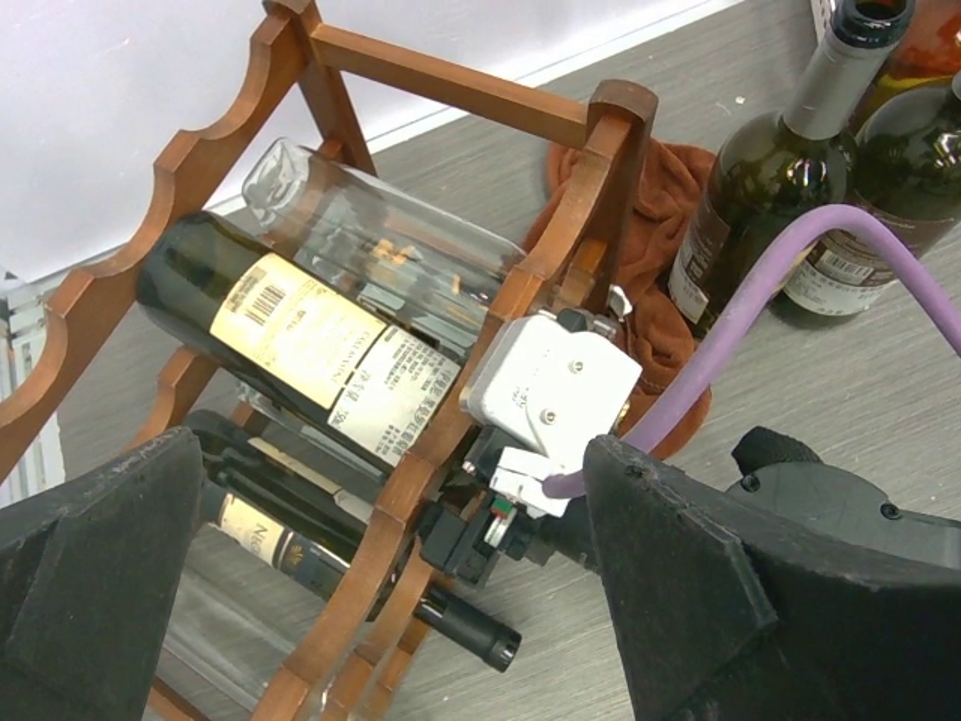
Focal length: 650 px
If the robot picked up the brown cloth at <659, 341>, it would carry it to the wine bottle at <337, 364> by moving it to the left in the frame.
If the wine rack at <301, 41> were picked up and set down at the brown cloth at <659, 341>, it would have traveled across the image to the right.
Along the image's vertical axis, the wine rack at <301, 41> is displaced from the wine bottle at <337, 364> in this direction: up.
